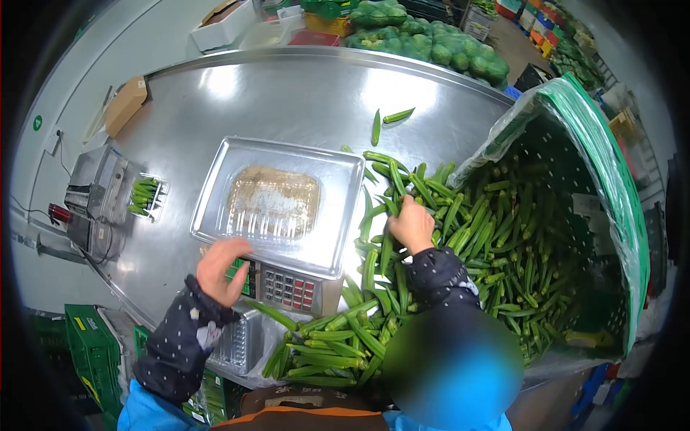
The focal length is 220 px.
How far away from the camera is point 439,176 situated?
526mm

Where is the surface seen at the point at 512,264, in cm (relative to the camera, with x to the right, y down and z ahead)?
(41.8, 13.7, 43.2)

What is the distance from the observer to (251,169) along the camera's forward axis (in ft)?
1.42

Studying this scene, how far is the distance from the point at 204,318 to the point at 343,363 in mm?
278

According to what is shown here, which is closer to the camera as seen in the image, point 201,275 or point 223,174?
point 201,275

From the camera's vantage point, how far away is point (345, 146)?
1.811 ft

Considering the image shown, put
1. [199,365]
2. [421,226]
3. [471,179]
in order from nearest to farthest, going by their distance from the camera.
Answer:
[199,365]
[421,226]
[471,179]

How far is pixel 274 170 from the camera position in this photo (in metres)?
0.43

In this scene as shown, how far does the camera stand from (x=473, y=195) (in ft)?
1.62

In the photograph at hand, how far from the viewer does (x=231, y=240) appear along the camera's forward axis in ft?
0.95

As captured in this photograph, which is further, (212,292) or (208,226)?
(208,226)

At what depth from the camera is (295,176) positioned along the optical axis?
0.43m

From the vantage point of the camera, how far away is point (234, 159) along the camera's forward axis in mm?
435

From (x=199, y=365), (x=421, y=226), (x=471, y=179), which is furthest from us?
(x=471, y=179)

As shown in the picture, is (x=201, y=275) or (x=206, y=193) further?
(x=206, y=193)

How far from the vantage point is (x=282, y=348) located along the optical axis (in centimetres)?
40.7

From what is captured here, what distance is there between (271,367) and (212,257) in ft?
1.06

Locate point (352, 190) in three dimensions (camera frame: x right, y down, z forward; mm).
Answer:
(9, -39, 414)

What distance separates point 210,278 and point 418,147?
576 mm

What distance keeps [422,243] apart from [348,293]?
202mm

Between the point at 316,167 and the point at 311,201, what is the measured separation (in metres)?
0.07

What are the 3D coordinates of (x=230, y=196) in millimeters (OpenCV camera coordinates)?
(-246, -30, 418)

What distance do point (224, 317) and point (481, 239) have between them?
515mm
